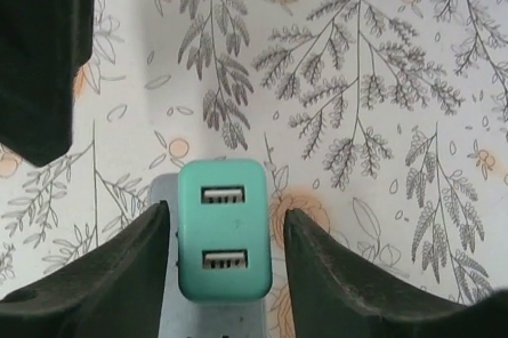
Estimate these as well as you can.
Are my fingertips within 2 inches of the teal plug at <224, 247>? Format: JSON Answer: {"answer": true}
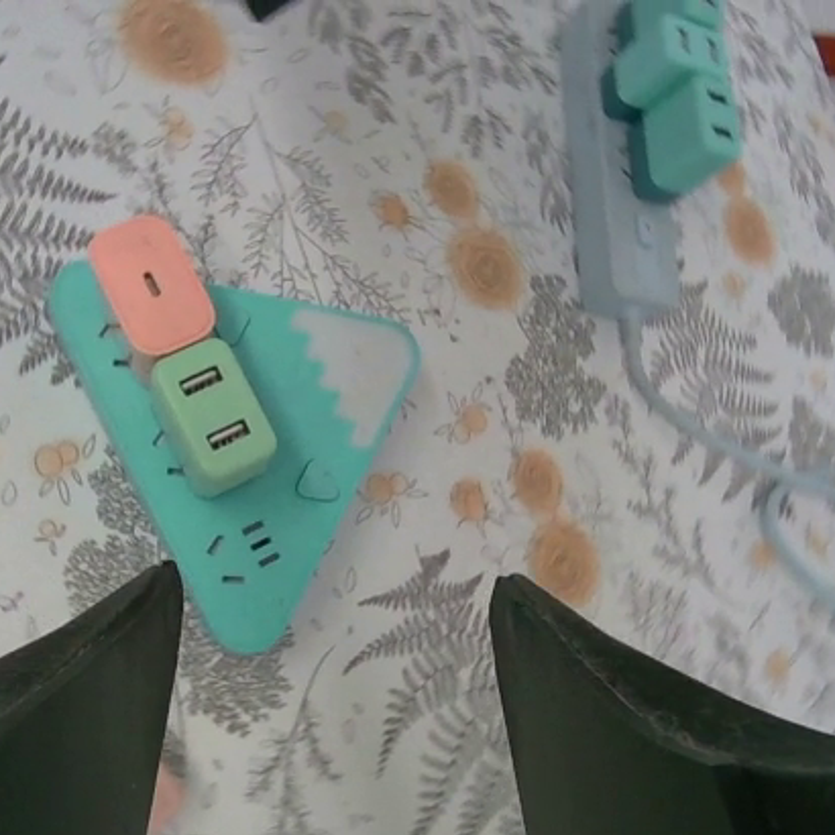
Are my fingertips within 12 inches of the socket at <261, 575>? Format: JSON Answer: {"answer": true}
